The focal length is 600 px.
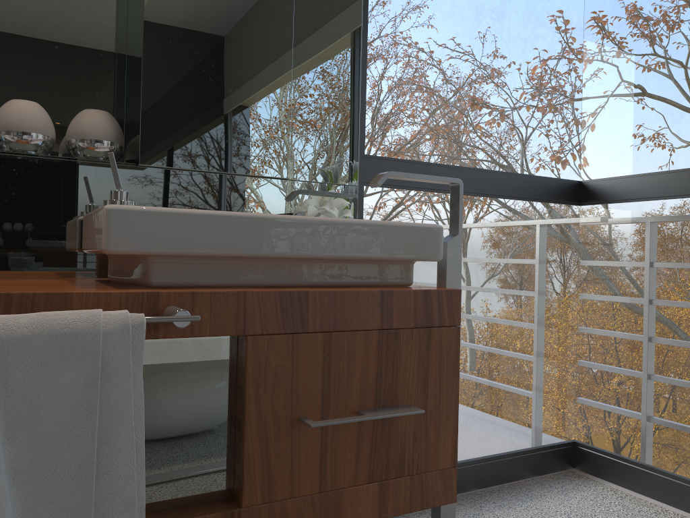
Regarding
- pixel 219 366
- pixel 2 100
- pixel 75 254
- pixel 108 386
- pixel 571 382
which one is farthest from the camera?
pixel 571 382

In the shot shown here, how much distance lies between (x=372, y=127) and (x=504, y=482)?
20.8 metres

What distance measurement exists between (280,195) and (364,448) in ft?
2.37

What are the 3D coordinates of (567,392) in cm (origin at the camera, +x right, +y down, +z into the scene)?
(1252, 788, 3371)

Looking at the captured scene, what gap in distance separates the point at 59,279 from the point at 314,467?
2.29 feet

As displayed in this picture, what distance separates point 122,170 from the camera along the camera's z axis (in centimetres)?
144

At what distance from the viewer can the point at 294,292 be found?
1148mm

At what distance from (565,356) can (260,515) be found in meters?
37.8

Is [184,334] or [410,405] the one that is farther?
[410,405]

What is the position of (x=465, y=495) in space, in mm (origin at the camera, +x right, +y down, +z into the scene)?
(395, 796, 1964)

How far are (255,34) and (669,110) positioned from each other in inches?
142

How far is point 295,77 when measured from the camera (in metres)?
1.65

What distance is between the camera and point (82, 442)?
0.88 meters

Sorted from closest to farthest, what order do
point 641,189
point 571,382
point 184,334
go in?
point 184,334, point 641,189, point 571,382

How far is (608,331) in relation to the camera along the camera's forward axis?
678 cm

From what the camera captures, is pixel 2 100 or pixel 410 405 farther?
pixel 2 100

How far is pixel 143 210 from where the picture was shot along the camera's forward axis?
107 cm

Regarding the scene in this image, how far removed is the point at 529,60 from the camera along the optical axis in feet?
15.2

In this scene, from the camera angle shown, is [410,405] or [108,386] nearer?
[108,386]

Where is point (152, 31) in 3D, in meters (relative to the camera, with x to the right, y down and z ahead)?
(-0.47, -0.54, 1.45)

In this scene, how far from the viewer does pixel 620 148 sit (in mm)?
4550

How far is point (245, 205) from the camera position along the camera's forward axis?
1.59m

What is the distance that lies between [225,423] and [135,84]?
2.92 feet
